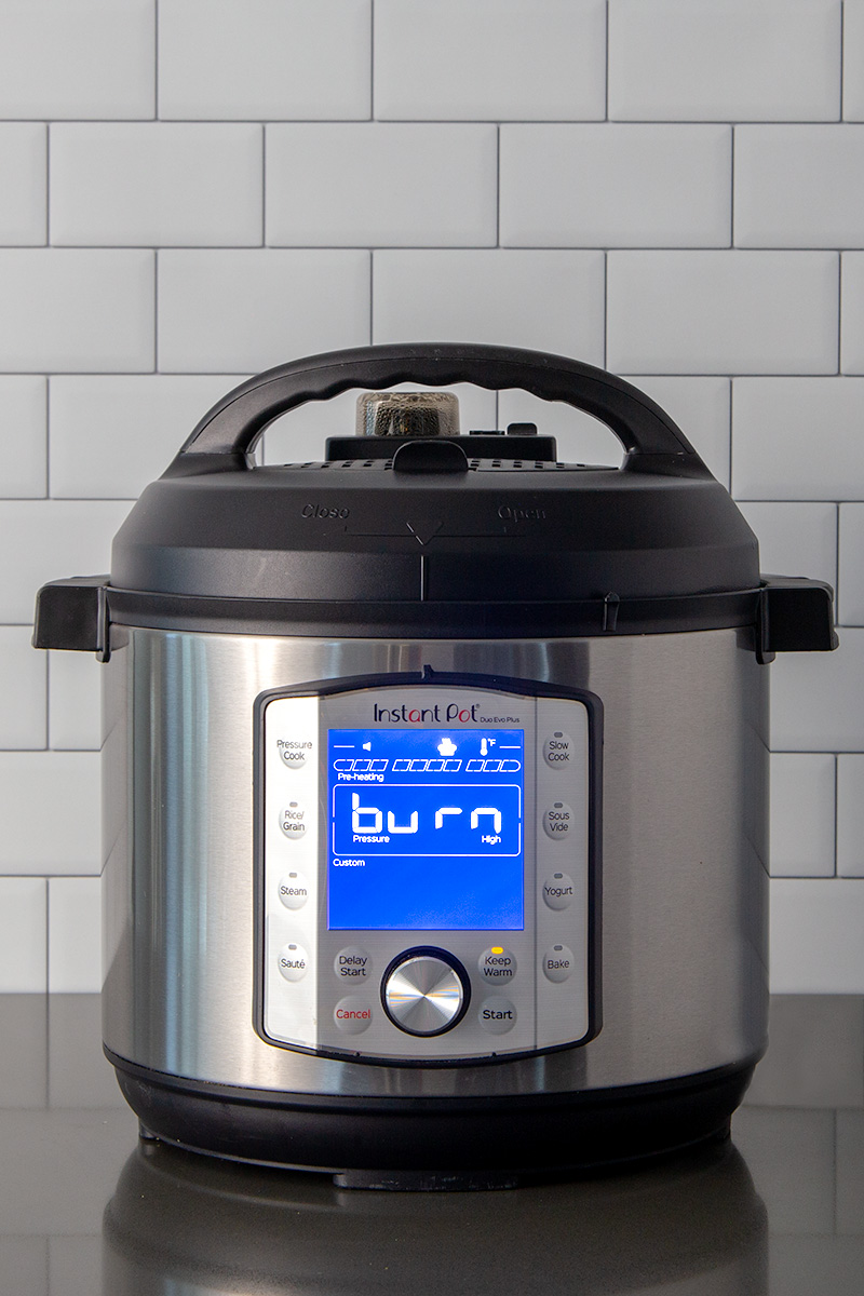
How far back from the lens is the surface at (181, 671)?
0.817 metres

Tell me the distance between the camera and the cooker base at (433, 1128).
0.804 metres

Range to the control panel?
0.795 metres

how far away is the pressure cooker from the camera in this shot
0.791 metres

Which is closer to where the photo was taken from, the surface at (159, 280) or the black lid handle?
the black lid handle

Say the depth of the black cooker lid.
0.786 metres

